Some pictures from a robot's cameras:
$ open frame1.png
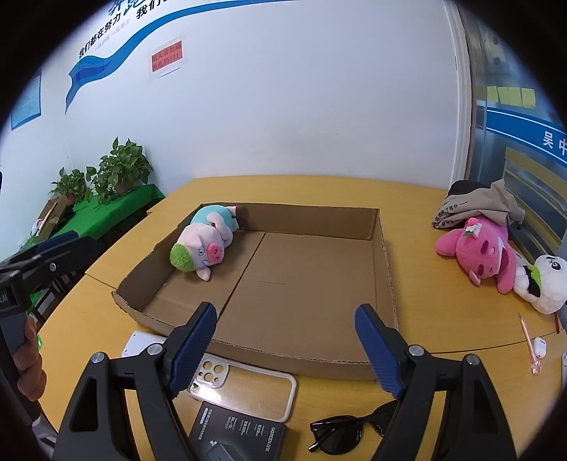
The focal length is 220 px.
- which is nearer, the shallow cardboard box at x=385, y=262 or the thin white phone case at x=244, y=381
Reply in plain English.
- The thin white phone case, by the look of it.
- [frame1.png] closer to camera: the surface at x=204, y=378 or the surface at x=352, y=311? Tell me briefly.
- Going with the surface at x=204, y=378.
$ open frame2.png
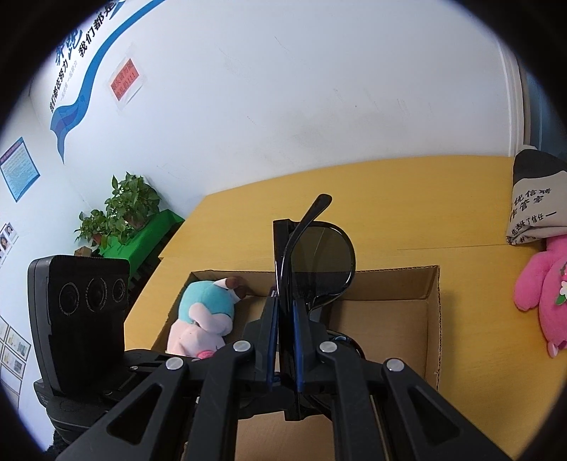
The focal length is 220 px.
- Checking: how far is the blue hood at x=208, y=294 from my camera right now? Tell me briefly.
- 34.8 cm from the camera.
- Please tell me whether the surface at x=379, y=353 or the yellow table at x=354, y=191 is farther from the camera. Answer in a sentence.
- The yellow table at x=354, y=191 is further.
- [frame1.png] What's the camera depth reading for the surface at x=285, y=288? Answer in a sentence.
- It's roughly 39.7 cm from the lens.
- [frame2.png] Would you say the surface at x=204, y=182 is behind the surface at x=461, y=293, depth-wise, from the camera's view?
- yep
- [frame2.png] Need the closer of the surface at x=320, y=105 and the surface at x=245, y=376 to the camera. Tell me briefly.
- Should be the surface at x=245, y=376.
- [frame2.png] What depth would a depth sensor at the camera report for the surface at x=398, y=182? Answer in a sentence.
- I'd estimate 51.3 cm.
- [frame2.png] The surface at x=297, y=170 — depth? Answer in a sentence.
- It's 76.9 cm away.
